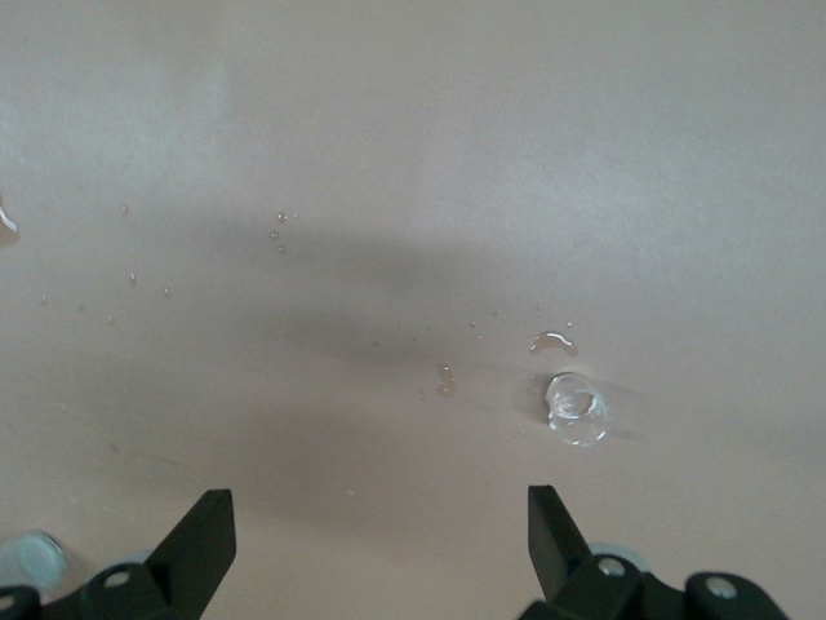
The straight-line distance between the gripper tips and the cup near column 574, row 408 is 35.5 cm.
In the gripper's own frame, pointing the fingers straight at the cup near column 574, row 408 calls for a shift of 16.6 cm right and 6.9 cm down.
